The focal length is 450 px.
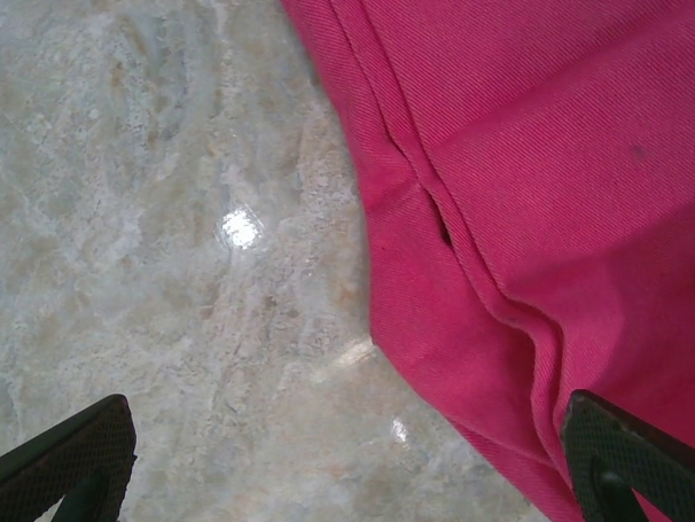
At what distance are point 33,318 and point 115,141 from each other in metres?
0.109

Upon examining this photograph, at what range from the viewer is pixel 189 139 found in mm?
220

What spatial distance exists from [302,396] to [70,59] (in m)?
0.207

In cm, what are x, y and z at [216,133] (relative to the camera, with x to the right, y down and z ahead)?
(-6.4, -6.2, 21.9)

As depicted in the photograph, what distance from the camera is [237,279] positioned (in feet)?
0.763

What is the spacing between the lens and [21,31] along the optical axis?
215mm

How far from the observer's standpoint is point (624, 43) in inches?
7.11

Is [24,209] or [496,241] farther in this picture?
[24,209]

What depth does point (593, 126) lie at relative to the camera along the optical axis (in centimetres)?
18.3

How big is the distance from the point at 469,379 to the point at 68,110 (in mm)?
234

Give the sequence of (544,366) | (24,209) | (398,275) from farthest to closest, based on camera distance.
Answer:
1. (24,209)
2. (398,275)
3. (544,366)

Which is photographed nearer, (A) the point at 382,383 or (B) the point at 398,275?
(B) the point at 398,275

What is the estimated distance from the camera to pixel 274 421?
0.247 metres

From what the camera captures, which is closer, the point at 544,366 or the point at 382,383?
the point at 544,366

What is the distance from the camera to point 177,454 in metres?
0.254

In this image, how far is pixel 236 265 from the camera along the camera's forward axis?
0.231m

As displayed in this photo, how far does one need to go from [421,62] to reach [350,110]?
0.035m

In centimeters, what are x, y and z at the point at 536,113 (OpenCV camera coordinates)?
(7.7, -6.0, 18.3)

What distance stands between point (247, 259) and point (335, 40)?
0.111 meters

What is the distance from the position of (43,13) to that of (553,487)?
0.324 m

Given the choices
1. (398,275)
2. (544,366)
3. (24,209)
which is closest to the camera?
(544,366)

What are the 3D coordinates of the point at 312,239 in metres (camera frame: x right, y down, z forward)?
(-0.018, -0.011, 0.226)

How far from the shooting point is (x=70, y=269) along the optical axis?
0.236 metres
